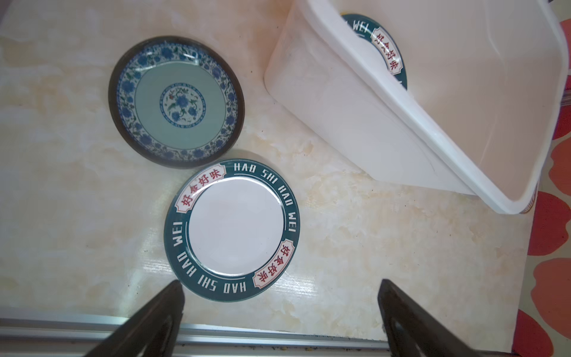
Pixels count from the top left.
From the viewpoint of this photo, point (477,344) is 19.0 inches away.
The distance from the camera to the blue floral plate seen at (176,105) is 10.2 inches.
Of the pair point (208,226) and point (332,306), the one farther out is point (332,306).
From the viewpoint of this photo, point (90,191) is 9.1 inches away.
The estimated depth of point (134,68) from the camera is 9.3 inches.
